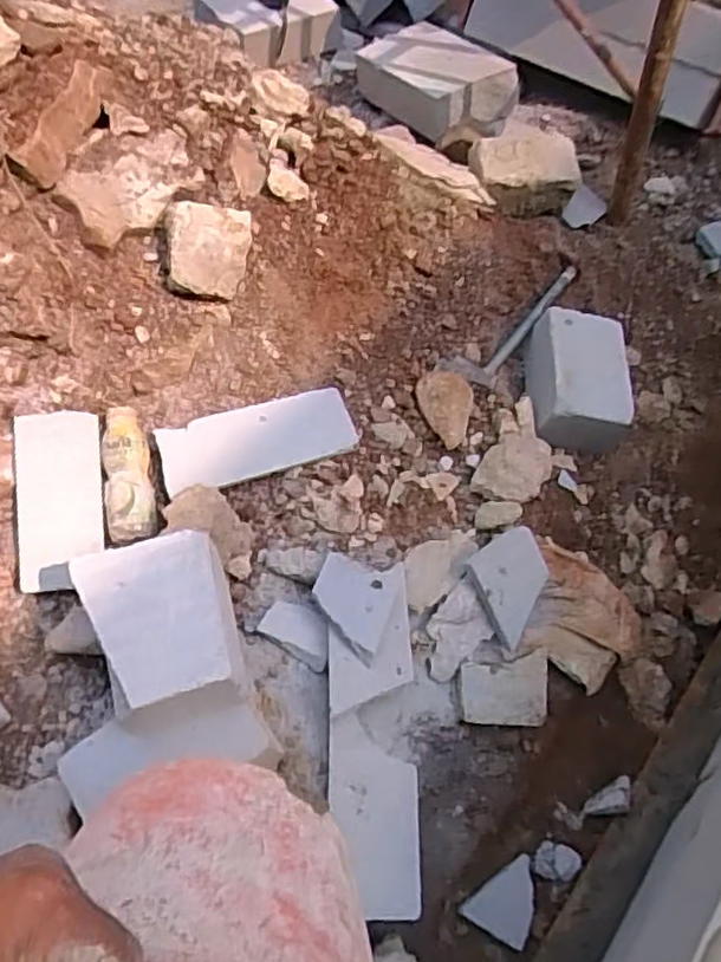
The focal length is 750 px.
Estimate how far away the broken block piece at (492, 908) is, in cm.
96.0
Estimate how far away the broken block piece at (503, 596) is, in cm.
100.1
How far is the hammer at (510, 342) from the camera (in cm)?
126.0
